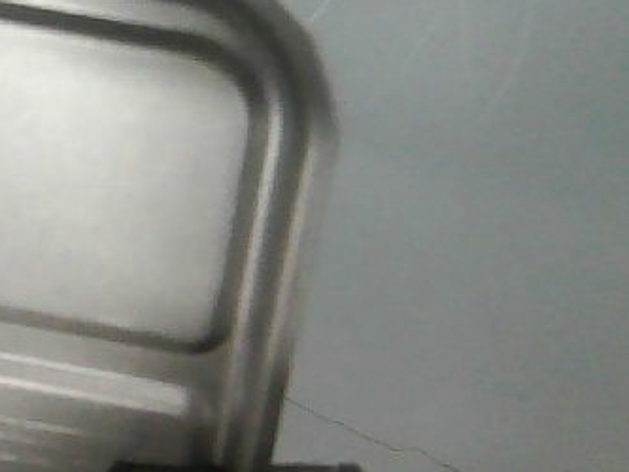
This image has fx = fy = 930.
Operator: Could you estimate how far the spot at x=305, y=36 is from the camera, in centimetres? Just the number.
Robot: 10.9
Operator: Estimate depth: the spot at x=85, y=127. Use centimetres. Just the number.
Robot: 11.4
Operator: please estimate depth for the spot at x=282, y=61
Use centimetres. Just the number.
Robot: 11.3
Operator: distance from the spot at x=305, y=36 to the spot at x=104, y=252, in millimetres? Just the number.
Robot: 37
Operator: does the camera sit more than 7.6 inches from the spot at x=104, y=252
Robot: no
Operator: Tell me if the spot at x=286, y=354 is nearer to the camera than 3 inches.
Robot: no
